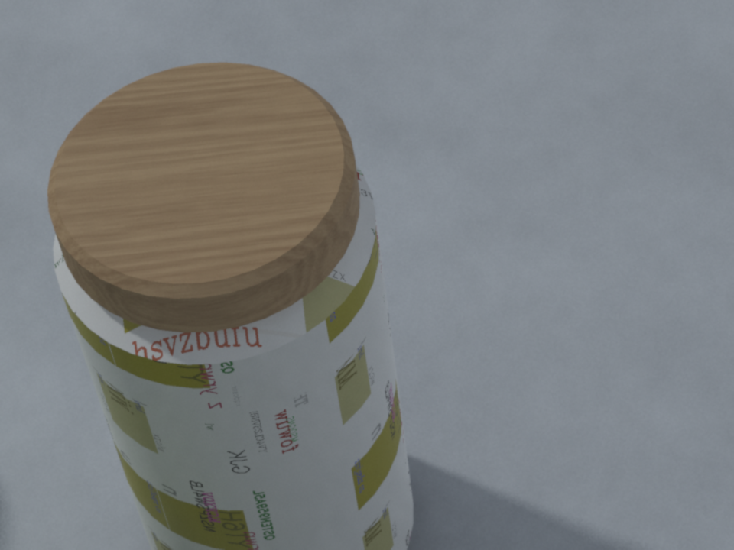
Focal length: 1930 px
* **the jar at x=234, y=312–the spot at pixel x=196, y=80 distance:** 5.5 centimeters.
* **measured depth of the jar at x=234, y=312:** 37.0 centimeters.
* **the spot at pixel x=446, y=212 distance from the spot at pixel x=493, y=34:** 7.2 centimeters.
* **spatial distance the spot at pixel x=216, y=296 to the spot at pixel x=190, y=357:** 1.8 centimeters.
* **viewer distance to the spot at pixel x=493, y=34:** 59.5 centimeters.
